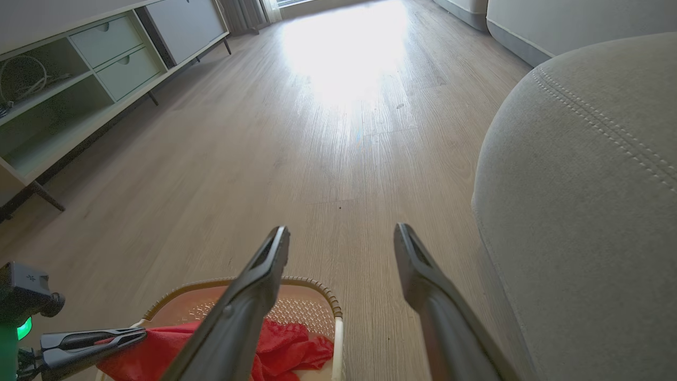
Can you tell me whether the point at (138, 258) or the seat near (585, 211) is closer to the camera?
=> the seat near (585, 211)
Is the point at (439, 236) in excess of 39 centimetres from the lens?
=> yes
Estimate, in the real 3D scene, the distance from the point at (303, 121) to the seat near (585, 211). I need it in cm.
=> ~94 centimetres
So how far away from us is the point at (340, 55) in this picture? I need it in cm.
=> ~152 centimetres
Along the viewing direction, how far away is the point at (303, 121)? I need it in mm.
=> ~1030 millimetres
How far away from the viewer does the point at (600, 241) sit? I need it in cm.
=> ~19 centimetres
